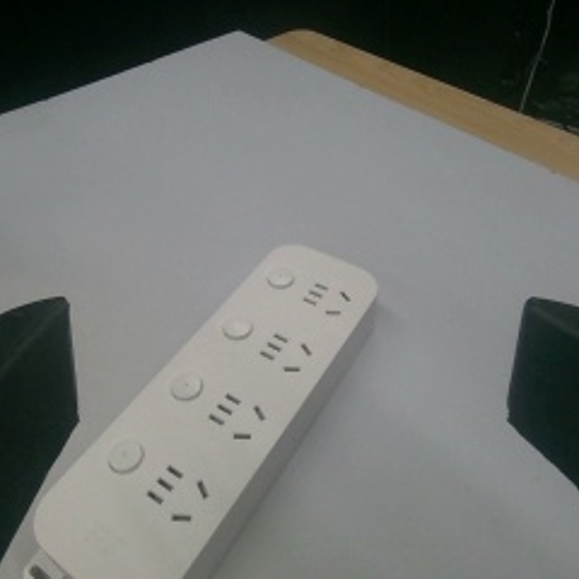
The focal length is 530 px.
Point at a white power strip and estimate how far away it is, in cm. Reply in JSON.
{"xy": [143, 512], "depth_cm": 20.8}
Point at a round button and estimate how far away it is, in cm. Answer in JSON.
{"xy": [129, 452], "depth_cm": 22.5}
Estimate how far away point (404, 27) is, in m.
1.830
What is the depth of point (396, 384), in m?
0.281
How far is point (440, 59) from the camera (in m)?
1.877
